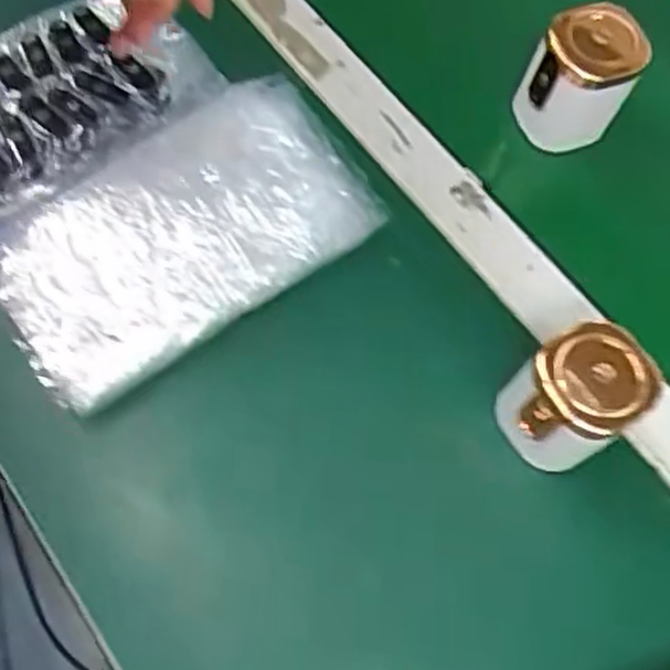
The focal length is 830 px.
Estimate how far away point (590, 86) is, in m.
0.49
